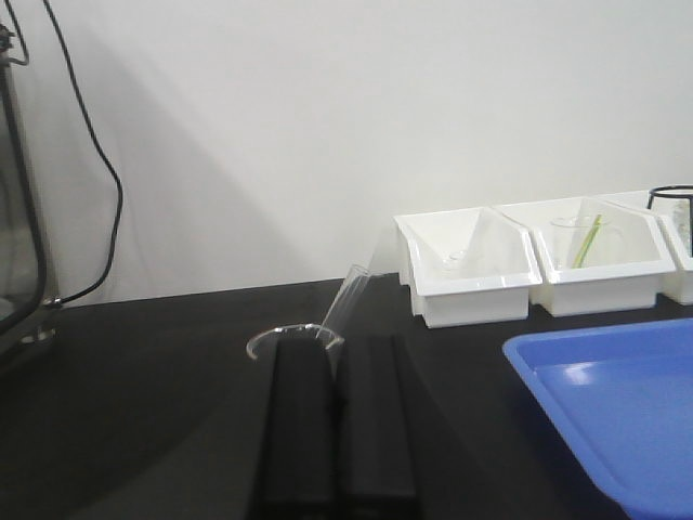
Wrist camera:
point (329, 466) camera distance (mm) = 78
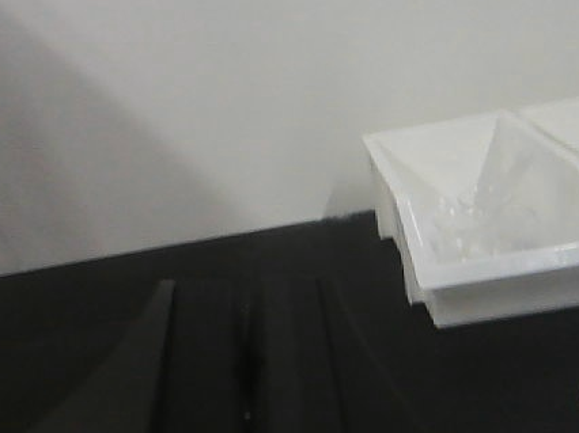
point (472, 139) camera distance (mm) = 724
